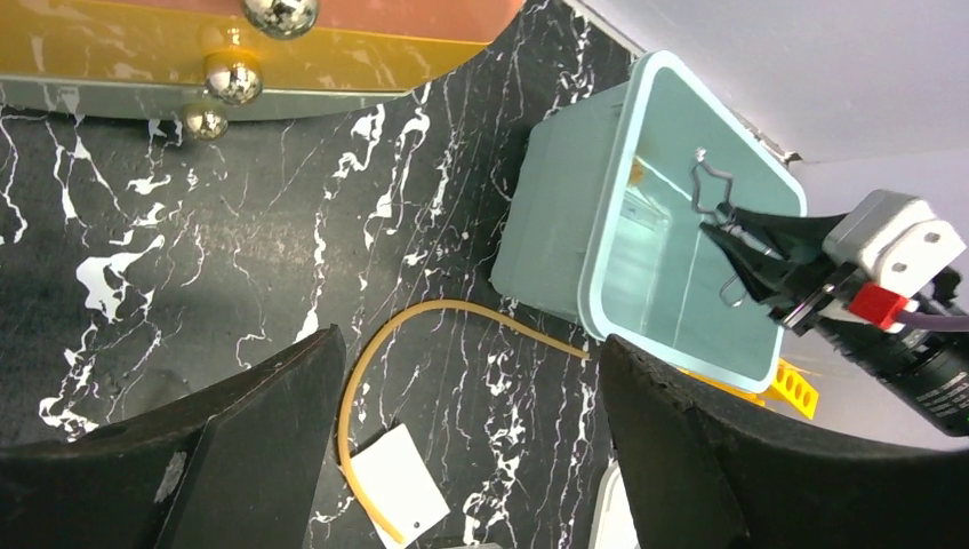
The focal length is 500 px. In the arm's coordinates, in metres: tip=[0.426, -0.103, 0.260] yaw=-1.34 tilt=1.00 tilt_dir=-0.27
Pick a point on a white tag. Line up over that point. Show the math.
White tag: at (398, 485)
Going straight down, the gripper lands at: (265, 291)
Gap right in the image ~ 0.100 m
Gap up in the image ~ -0.164 m
Image right, in the arm's axes = (cos(yaw), sin(yaw)) = (cos(-1.34), sin(-1.34)) = (0.229, -0.973)
Image up, in the arm's axes = (-sin(yaw), cos(yaw)) = (0.973, 0.229)
Move = gap right * image right + gap up * image up = 0.100 * (0.229, -0.973) + (-0.164) * (0.973, 0.229) = (-0.137, -0.135) m
New position = tip + move = (0.426, -0.103) + (-0.137, -0.135) = (0.289, -0.238) m
Length of the move = sqrt((-0.137)**2 + (-0.135)**2) = 0.192 m
Already lined up (within 0.02 m)? 0.192 >= 0.02, so no
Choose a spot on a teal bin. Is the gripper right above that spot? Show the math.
Teal bin: at (614, 217)
Going straight down, the gripper lands at: (265, 291)
Gap right in the image ~ 0.185 m
Gap up in the image ~ 0.050 m
Image right, in the arm's axes = (cos(yaw), sin(yaw)) = (cos(-1.34), sin(-1.34)) = (0.229, -0.973)
Image up, in the arm's axes = (-sin(yaw), cos(yaw)) = (0.973, 0.229)
Move = gap right * image right + gap up * image up = 0.185 * (0.229, -0.973) + 0.050 * (0.973, 0.229) = (0.091, -0.169) m
New position = tip + move = (0.426, -0.103) + (0.091, -0.169) = (0.517, -0.272) m
Length of the move = sqrt(0.091**2 + (-0.169)**2) = 0.192 m
Lined up (within 0.02 m)? 0.192 >= 0.02, so no
